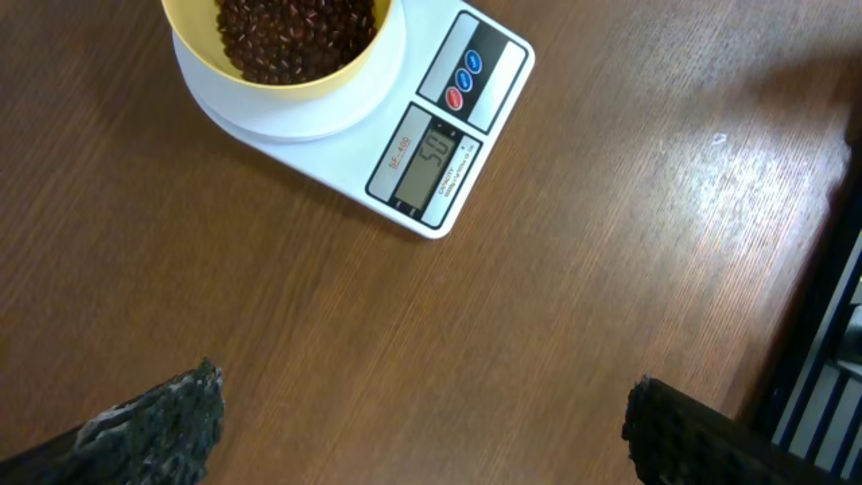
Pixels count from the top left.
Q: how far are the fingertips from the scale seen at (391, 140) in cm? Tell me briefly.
21.6 cm.
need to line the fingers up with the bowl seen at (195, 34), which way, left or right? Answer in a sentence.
For the bowl, it's left.
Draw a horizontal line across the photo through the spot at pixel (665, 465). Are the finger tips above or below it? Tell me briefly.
The finger tips appear above the spot at pixel (665, 465) in the photo.
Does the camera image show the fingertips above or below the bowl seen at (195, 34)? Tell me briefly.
In the camera image, the fingertips are below the bowl seen at (195, 34).
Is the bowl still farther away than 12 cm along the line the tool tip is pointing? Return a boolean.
true
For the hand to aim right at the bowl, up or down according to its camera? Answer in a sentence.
It's up.
